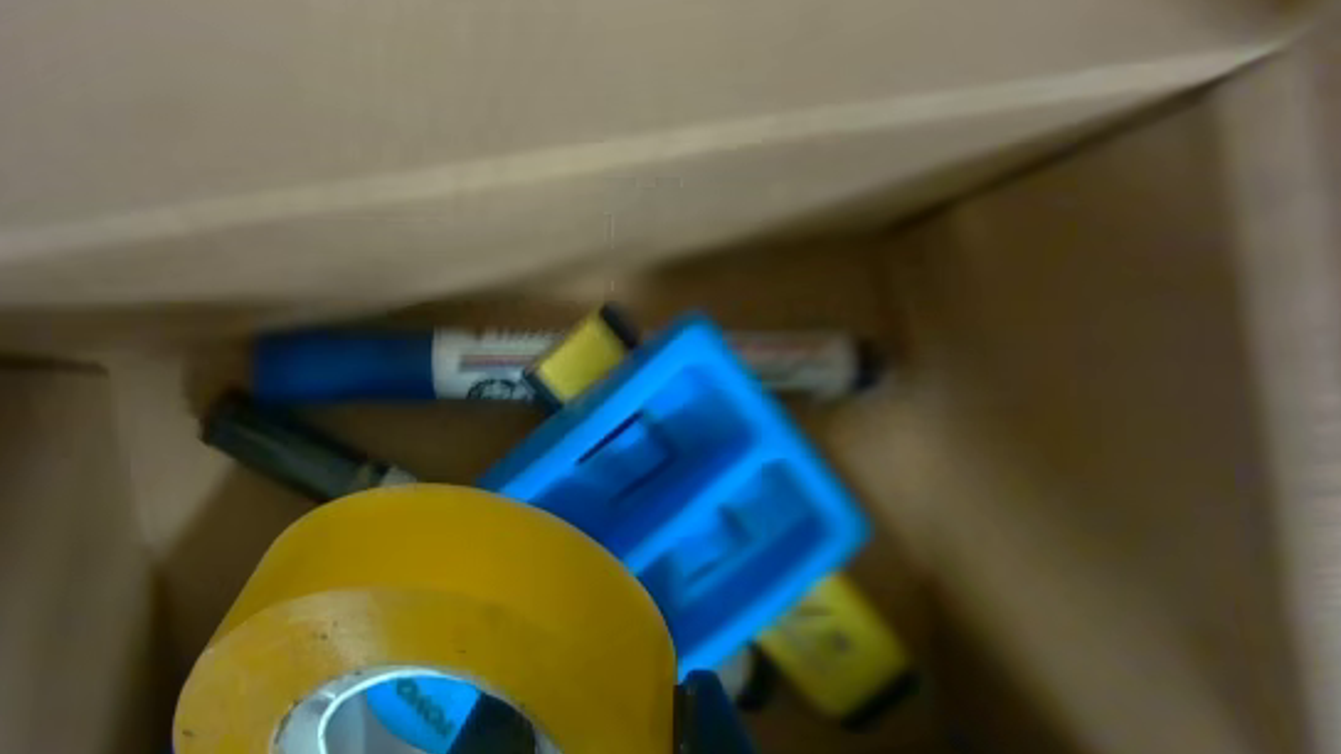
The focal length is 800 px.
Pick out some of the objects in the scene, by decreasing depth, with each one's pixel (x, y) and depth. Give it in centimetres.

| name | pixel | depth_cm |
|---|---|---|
| yellow marker | [834, 646] | 18.0 |
| blue marker | [304, 365] | 16.9 |
| blue plastic tray | [679, 462] | 14.7 |

